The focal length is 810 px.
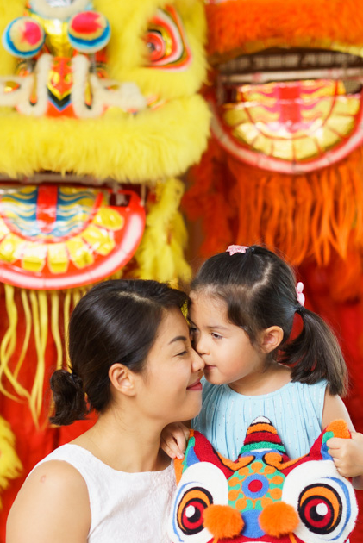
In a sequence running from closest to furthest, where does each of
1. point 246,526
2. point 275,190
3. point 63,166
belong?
point 246,526 < point 63,166 < point 275,190

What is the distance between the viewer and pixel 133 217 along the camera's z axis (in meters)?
1.84

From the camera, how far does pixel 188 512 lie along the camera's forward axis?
1.08 meters

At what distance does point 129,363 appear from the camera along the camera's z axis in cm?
115

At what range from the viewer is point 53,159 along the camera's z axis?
5.62 feet

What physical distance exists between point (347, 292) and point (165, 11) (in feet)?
2.76

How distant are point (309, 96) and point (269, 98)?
0.33ft

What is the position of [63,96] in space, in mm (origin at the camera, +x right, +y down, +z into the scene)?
(-254, -376, 1758)

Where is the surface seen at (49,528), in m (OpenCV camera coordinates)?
(-0.17, 0.34, 1.04)

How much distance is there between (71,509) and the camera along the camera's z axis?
1069mm

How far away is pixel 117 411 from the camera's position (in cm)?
120

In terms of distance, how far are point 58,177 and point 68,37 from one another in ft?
0.99

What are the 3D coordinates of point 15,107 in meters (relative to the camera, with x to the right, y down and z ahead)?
(-0.36, -0.36, 1.77)

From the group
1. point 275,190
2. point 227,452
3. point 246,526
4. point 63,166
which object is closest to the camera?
point 246,526

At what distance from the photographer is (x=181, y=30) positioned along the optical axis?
1.88 m

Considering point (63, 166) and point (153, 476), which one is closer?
point (153, 476)

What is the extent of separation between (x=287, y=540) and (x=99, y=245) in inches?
37.0

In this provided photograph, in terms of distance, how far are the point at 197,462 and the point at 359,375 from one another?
1.12 meters

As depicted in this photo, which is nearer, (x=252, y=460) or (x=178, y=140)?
(x=252, y=460)

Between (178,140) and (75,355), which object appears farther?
(178,140)

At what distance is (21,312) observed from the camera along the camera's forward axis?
185 centimetres

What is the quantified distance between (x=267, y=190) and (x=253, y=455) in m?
1.05

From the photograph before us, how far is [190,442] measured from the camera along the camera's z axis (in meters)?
1.19
